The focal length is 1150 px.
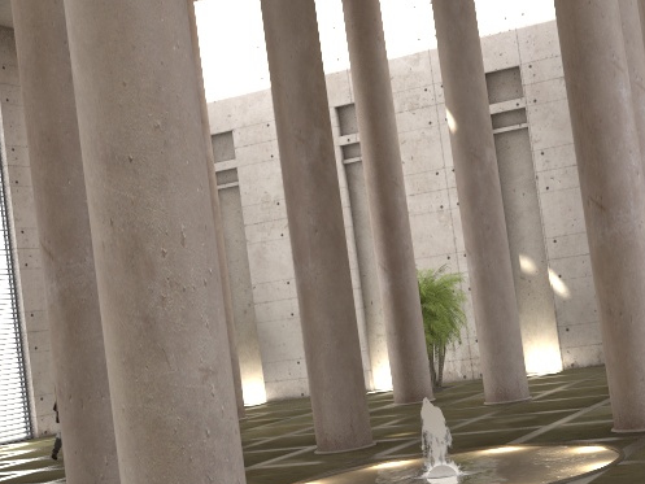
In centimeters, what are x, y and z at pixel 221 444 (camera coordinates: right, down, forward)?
(-64, 130, 747)

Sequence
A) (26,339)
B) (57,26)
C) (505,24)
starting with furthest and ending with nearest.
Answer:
(26,339)
(505,24)
(57,26)

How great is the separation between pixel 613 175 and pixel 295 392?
17.8 meters

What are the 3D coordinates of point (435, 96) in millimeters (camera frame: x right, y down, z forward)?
(2799, -3602, 28402)

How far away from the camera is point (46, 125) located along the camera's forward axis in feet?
36.0

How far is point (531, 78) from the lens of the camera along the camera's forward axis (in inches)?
1069

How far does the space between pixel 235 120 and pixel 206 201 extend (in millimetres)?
23848

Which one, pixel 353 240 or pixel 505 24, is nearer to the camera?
pixel 505 24

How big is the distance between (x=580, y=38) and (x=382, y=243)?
391 inches

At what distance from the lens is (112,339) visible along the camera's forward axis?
7537 mm

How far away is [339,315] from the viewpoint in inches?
642

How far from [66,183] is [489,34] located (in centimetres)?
1851

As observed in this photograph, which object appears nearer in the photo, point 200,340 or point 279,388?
point 200,340

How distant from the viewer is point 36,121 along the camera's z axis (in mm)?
11009

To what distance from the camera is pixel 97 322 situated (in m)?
10.8

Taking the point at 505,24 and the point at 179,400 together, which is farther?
the point at 505,24

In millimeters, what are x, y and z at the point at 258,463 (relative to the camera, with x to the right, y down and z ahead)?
(-873, 3087, 16154)

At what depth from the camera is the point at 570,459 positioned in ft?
39.7

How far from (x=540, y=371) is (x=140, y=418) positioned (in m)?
20.9

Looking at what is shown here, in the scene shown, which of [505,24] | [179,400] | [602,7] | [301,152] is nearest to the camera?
[179,400]

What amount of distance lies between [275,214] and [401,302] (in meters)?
8.27

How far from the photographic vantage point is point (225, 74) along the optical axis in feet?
103

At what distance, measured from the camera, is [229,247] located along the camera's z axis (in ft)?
104
